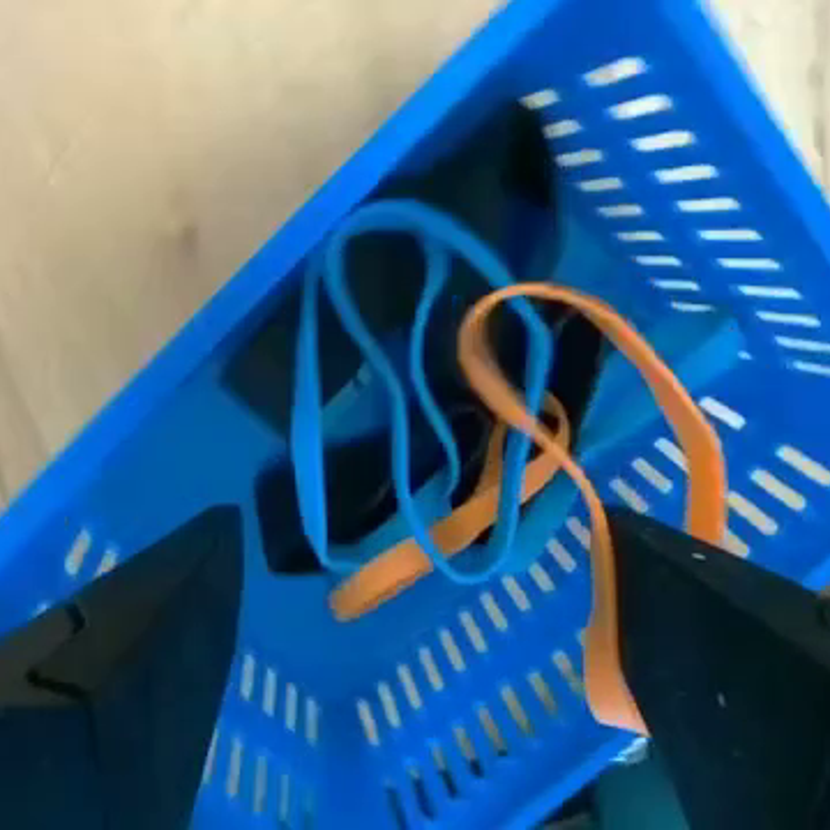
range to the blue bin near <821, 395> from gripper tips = 9.3 cm
